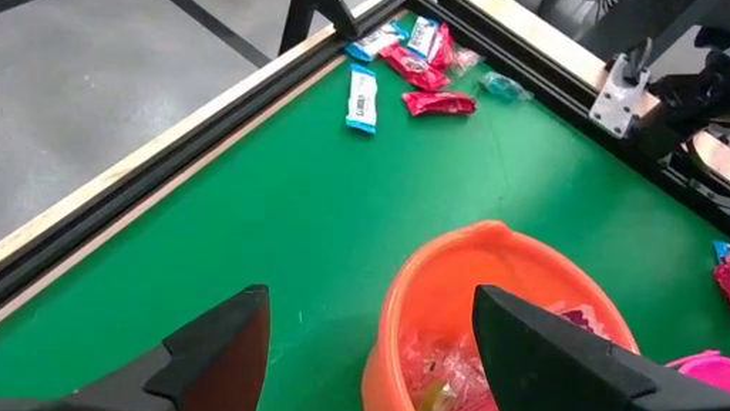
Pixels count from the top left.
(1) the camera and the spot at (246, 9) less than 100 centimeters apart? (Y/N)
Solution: N
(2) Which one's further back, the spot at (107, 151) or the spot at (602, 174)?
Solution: the spot at (107, 151)
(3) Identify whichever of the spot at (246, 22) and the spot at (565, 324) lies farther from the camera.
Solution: the spot at (246, 22)
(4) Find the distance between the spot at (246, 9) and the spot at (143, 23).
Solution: about 42 centimeters
